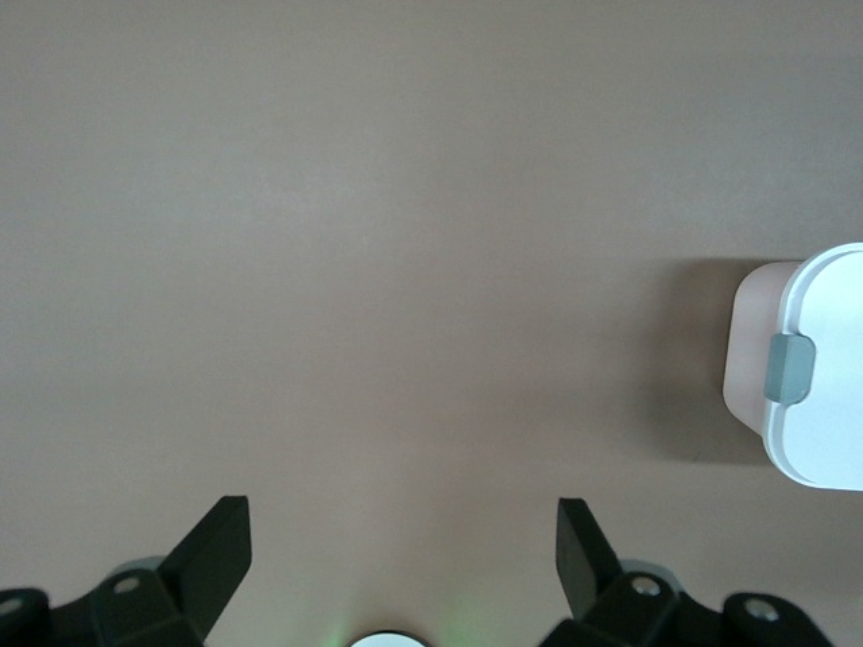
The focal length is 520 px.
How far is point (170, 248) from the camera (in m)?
0.638
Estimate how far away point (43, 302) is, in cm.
65.1
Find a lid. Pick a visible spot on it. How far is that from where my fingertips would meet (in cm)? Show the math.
Where the fingertips would meet: at (402, 526), depth: about 16.4 cm
Lid: at (813, 384), depth: about 48.7 cm
Ahead = object depth - fingertip depth = 48.7 - 16.4 = 32.3 cm
Right of the fingertips: about 36.6 cm
Down from the fingertips: about -1.0 cm
Straight-line distance = sqrt(ahead^2 + right^2 + down^2) = sqrt(32.3^2 + 36.6^2 + (-1.0)^2) = 48.8 cm
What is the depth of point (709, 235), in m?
0.622
